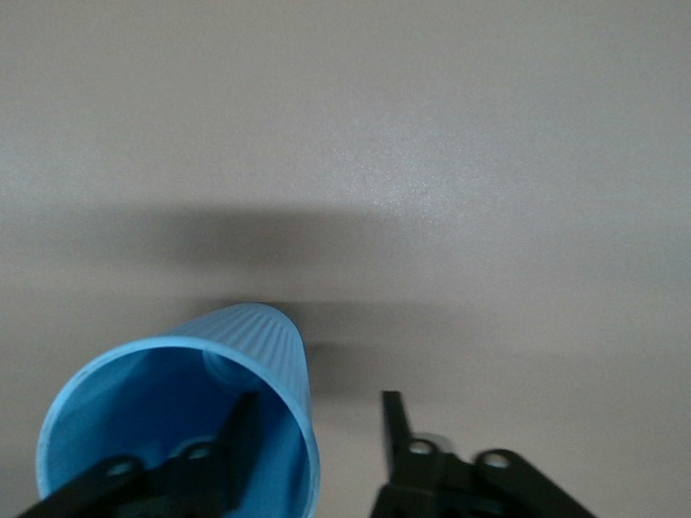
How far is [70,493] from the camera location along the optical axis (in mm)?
98

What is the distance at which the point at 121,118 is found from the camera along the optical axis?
0.21 metres

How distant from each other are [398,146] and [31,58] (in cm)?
18.5

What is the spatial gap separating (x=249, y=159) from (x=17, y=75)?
0.12 m

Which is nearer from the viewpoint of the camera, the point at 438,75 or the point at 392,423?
the point at 392,423

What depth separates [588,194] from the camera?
216mm

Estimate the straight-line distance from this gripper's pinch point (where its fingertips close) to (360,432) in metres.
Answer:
0.08

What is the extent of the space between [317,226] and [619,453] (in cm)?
21.3

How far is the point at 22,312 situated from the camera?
218mm

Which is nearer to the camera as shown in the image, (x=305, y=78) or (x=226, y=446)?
(x=226, y=446)

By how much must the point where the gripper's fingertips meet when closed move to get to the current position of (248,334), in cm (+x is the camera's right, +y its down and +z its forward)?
(-2.9, -3.0, 0.4)

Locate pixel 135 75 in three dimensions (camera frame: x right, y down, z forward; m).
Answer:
(-0.105, -0.092, 0.204)

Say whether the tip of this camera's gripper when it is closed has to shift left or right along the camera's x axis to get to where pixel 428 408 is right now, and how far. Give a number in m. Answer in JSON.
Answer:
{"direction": "right", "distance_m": 0.055}

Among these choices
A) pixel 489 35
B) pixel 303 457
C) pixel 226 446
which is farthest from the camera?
pixel 489 35

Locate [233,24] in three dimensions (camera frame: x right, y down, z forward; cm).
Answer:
(-5.6, -11.5, 20.2)

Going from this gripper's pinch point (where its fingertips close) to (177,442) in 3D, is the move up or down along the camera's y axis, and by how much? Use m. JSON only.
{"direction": "down", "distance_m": 0.020}

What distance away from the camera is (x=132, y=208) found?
213mm

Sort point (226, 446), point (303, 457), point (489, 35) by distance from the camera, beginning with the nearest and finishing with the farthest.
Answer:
1. point (226, 446)
2. point (303, 457)
3. point (489, 35)

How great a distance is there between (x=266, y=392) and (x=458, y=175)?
151mm

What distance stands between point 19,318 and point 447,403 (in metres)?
0.23

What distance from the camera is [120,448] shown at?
0.504 feet

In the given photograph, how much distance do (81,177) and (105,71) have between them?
0.176 feet

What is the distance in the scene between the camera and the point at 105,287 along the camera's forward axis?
8.57 inches

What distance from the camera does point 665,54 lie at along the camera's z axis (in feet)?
0.68

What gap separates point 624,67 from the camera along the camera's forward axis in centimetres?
20.7

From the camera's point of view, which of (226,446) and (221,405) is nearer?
(226,446)

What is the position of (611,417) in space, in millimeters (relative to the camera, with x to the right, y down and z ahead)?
(148, 88, 232)
